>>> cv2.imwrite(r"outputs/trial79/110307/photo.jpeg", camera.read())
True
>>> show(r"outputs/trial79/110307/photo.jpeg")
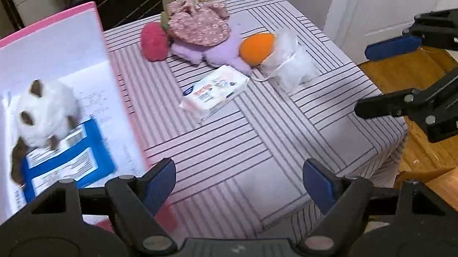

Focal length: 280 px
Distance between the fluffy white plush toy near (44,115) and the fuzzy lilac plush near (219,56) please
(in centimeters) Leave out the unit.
24.1
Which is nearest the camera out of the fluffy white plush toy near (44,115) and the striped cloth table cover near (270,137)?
fluffy white plush toy
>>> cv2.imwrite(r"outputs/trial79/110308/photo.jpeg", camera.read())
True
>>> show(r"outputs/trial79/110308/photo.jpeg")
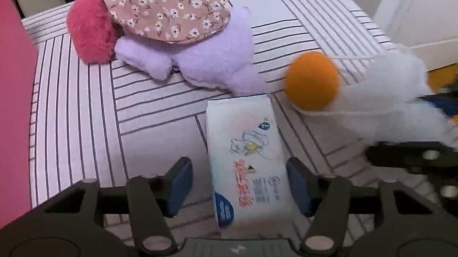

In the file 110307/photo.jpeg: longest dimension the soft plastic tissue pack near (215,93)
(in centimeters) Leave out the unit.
8.6
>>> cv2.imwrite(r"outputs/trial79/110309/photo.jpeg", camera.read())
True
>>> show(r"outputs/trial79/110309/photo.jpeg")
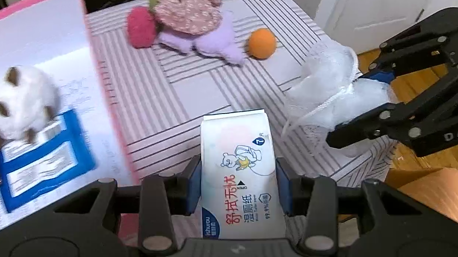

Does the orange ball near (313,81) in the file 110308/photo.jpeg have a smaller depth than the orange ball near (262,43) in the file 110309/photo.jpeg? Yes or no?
yes
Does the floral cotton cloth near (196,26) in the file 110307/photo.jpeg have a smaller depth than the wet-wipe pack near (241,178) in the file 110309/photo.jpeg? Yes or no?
no
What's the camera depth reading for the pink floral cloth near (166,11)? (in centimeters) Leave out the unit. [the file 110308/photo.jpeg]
17.0
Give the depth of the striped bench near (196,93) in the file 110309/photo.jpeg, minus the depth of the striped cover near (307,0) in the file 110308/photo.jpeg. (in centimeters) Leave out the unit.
5.1
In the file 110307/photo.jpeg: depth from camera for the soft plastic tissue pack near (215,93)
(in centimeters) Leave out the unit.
34.6
